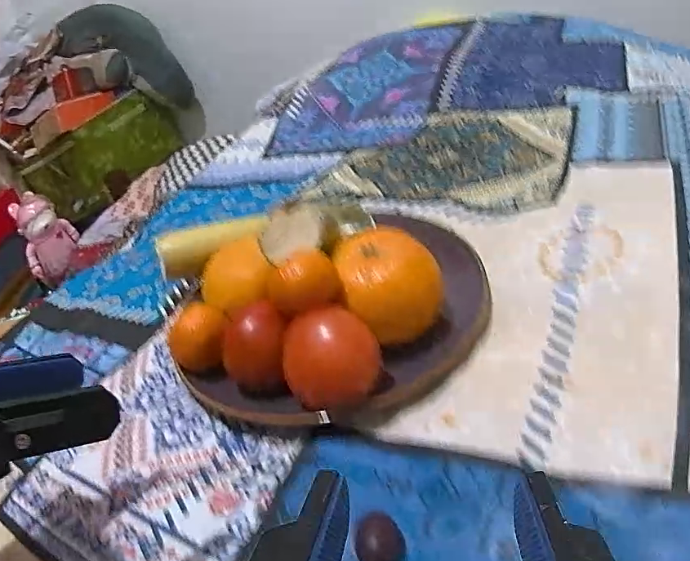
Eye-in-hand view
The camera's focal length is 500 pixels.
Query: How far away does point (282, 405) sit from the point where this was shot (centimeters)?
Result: Depth: 25.0 cm.
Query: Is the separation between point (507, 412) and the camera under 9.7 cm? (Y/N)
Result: N.
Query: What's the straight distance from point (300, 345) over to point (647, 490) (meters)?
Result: I get 0.164 m.
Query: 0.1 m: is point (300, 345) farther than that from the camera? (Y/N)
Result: Y.
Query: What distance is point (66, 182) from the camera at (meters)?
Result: Somewhere near 1.499 m.
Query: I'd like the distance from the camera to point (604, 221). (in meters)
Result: Roughly 0.290 m from the viewpoint.
